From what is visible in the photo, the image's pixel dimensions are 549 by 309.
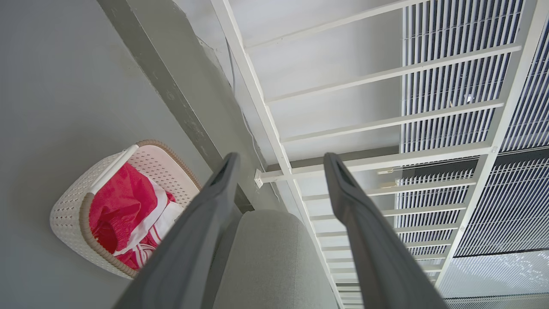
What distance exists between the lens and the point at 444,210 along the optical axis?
41.75 inches

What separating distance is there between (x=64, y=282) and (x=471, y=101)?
1.226 m

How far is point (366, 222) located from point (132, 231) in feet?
1.661

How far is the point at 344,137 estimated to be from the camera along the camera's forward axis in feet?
3.633

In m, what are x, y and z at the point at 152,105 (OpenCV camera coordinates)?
(-0.352, -0.123, 0.601)

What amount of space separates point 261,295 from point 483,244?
1.611 meters

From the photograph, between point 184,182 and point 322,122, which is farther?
point 322,122

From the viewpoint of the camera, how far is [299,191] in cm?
108.5

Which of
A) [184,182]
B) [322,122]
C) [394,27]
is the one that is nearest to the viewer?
[184,182]

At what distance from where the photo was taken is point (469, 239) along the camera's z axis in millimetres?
1282

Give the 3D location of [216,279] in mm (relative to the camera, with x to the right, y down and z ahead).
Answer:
(-167, 388, 609)

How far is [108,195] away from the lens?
0.368 meters

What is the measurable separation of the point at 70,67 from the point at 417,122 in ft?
3.536

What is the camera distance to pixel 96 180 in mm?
304

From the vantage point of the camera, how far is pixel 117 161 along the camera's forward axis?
33.3cm

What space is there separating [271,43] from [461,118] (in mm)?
773

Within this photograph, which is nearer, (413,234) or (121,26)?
(121,26)

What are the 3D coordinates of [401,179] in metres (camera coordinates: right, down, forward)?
(0.634, 0.158, 1.033)

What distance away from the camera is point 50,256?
13.07 inches

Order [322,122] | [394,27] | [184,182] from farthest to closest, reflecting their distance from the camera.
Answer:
[322,122], [394,27], [184,182]

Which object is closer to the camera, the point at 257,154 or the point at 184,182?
the point at 184,182

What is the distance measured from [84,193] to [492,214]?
1.751 metres

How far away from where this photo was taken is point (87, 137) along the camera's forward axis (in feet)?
1.397
